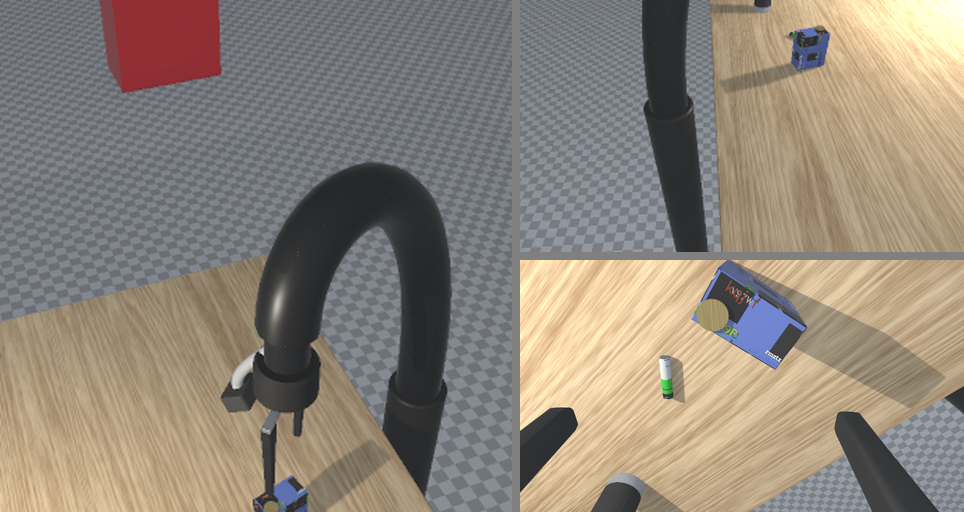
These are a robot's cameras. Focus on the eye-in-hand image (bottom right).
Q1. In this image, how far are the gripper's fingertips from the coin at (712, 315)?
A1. Approximately 8.9 centimetres.

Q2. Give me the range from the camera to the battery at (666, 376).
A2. Approximately 26.2 centimetres.

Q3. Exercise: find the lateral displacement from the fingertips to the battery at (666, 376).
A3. 6.3 centimetres to the left.

